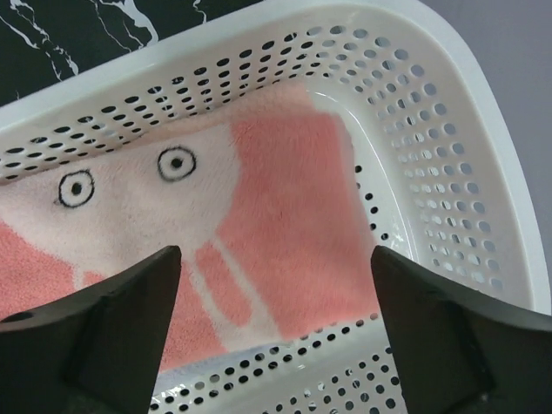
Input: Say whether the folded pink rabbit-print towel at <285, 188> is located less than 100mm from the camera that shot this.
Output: no
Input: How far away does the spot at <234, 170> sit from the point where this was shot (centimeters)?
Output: Around 19.8cm.
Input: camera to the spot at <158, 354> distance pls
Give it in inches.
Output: About 4.8in from the camera.
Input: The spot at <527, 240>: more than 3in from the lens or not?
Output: yes
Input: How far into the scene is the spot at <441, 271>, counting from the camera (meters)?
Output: I'd say 0.233m.
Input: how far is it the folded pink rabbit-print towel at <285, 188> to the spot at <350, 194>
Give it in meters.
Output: 0.044m
